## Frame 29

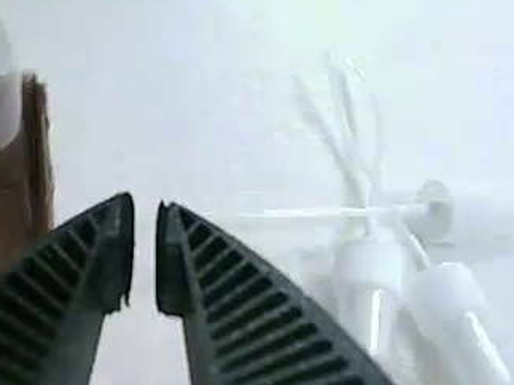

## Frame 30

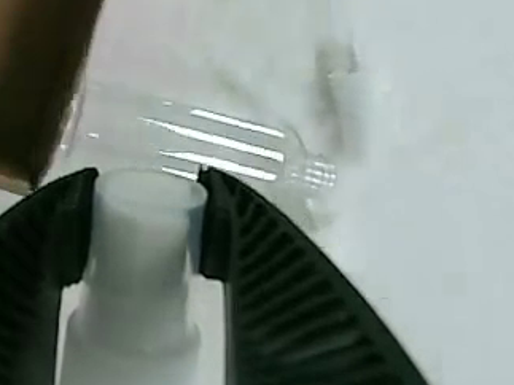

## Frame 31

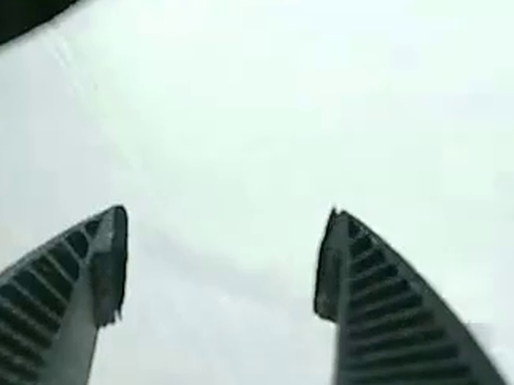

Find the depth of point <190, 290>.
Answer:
That's 30.3 centimetres.
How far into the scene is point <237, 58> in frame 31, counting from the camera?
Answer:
It's about 37.5 centimetres away.
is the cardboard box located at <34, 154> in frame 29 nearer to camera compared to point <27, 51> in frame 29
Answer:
Yes
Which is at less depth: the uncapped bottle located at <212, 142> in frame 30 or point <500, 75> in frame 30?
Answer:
The uncapped bottle located at <212, 142> in frame 30 is nearer the lens.
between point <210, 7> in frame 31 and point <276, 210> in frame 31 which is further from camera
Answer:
Point <210, 7> in frame 31 sits farther back.
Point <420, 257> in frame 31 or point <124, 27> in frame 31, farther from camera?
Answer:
That would be point <124, 27> in frame 31.
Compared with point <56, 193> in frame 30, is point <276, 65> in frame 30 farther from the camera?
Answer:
Yes
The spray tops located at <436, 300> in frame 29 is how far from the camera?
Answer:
Approximately 25.9 centimetres.
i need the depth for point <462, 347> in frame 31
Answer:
Approximately 9.7 centimetres.
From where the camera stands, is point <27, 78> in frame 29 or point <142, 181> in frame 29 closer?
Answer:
That would be point <27, 78> in frame 29.
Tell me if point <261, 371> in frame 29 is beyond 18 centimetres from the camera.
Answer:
No
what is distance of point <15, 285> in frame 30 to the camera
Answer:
10.5 centimetres, roughly.
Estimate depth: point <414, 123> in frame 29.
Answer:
Approximately 32.5 centimetres.
